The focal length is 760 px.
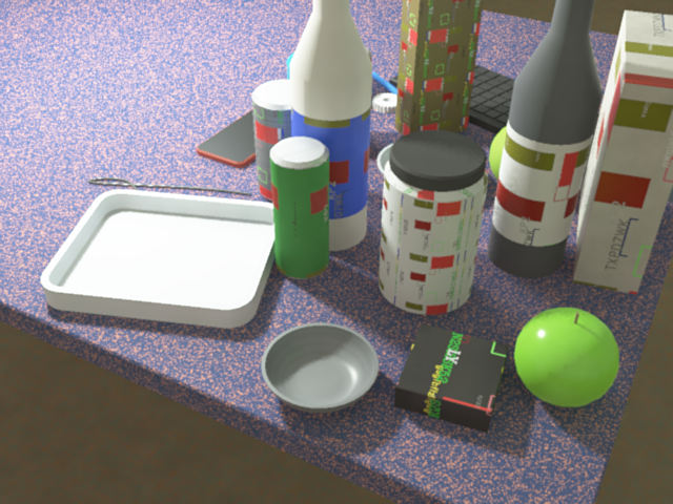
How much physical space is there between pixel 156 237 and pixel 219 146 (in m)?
0.187

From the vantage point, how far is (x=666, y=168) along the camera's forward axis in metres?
0.650

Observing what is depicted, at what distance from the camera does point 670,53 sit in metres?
0.664

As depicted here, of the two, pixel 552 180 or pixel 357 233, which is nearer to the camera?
pixel 552 180

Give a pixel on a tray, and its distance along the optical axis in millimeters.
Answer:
[165, 259], 767 millimeters

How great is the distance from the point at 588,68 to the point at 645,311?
23.7cm

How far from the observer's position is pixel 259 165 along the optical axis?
0.838 meters

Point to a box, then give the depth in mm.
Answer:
[629,159], 655 mm

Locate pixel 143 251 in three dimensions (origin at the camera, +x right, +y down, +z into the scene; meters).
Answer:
(-0.197, -0.001, 0.778)

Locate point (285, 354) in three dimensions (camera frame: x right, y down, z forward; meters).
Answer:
(-0.044, 0.088, 0.652)

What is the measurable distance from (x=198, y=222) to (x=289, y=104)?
16.0cm

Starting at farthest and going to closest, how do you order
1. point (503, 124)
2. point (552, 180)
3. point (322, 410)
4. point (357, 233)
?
point (503, 124)
point (357, 233)
point (552, 180)
point (322, 410)

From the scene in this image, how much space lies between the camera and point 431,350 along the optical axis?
0.638 metres

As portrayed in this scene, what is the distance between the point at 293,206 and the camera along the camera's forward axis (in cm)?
69.1

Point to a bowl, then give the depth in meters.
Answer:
(320, 366), 0.651 meters

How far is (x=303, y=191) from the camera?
68.1 cm

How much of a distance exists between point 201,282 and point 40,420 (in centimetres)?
99.1

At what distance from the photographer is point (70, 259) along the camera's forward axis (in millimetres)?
758

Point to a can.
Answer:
(301, 207)

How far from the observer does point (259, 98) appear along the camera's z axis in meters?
0.790

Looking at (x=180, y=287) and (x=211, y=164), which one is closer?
(x=180, y=287)
